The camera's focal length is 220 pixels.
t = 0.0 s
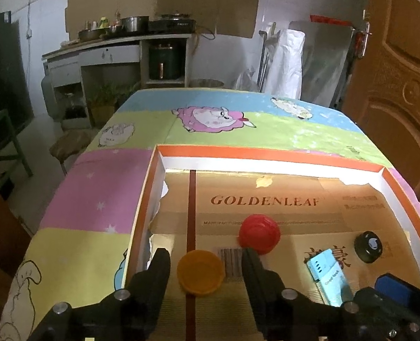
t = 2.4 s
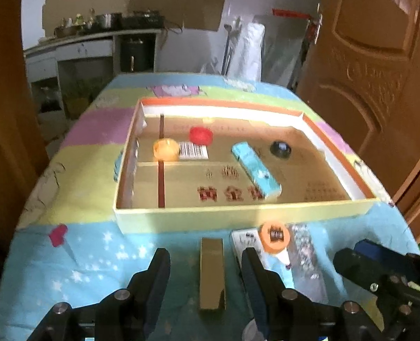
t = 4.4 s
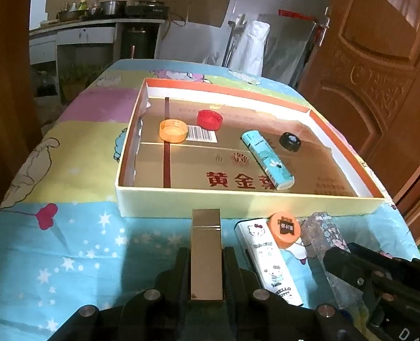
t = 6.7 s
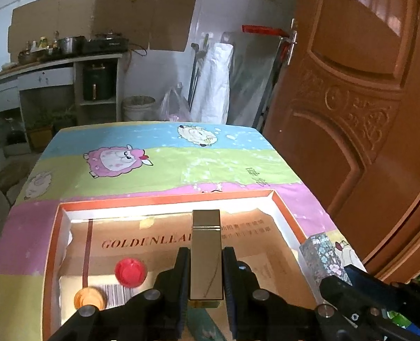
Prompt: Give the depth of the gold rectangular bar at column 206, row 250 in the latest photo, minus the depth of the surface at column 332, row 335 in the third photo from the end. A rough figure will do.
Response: 6 centimeters

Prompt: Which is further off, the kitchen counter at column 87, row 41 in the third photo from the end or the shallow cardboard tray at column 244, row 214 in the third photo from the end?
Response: the kitchen counter

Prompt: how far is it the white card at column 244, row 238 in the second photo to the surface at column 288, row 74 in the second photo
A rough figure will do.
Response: 143 centimeters

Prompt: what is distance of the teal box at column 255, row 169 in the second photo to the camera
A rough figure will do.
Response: 24 centimeters

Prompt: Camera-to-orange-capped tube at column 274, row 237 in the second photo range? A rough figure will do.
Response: 18 centimeters

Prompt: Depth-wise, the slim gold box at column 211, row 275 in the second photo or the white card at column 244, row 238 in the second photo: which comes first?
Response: the slim gold box

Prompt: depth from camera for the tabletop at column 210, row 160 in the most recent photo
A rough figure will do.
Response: 41 centimeters

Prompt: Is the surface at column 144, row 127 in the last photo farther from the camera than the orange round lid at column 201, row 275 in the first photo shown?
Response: yep

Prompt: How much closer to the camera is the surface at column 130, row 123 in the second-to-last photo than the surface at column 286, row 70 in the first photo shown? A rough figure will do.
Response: 97 centimeters

